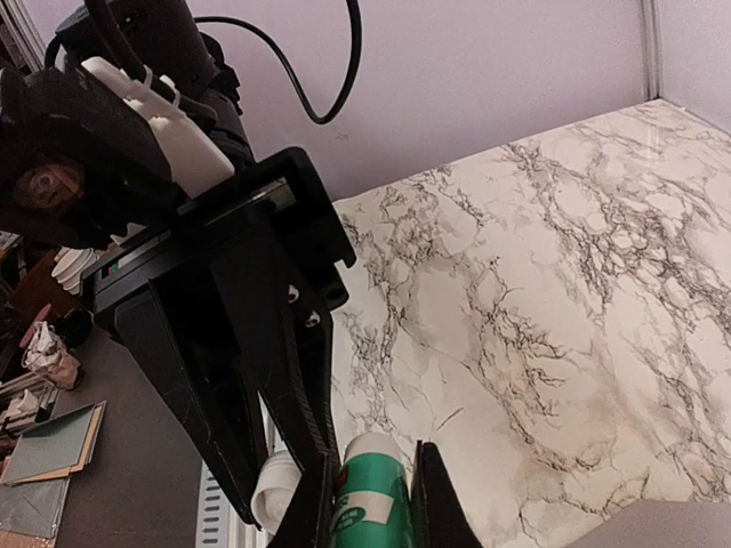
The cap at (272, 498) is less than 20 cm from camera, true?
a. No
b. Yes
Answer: b. Yes
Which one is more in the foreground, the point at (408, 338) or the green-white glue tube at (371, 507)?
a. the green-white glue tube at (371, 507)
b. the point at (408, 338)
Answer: a. the green-white glue tube at (371, 507)
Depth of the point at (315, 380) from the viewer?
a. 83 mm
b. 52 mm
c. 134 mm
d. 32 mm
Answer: c. 134 mm
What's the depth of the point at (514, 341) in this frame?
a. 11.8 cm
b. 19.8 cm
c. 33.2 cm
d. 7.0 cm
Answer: c. 33.2 cm
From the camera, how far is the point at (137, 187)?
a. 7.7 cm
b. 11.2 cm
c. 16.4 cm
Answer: a. 7.7 cm
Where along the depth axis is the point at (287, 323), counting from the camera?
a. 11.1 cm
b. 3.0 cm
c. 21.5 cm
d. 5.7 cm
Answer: a. 11.1 cm
